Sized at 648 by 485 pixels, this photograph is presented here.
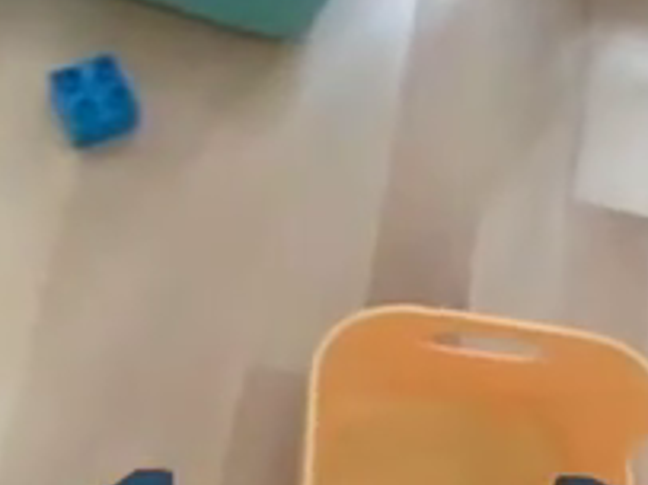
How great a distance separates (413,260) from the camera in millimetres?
502

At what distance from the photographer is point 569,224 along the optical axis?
53.0cm

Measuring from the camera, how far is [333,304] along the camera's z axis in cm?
48.3

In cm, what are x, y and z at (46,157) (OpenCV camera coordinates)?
(-13.0, -3.9, 48.2)

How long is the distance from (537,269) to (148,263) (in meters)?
0.190

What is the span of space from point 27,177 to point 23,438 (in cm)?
12.4

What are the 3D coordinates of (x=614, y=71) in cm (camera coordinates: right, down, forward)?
(15.6, -9.1, 57.7)

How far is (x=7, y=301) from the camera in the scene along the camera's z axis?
0.448 m

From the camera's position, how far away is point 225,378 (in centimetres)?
45.5

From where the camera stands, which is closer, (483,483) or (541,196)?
(483,483)

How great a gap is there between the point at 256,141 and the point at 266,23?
57 millimetres

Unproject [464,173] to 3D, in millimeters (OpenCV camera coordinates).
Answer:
(70, -33, 529)

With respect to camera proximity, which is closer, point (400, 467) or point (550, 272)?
point (400, 467)

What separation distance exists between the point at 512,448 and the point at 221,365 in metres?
0.136

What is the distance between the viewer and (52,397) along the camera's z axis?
1.426ft

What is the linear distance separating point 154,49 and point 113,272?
123 millimetres

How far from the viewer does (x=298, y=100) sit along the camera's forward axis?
1.726ft

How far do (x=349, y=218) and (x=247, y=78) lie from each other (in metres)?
0.089

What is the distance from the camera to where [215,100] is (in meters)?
0.515

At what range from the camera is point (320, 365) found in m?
0.393
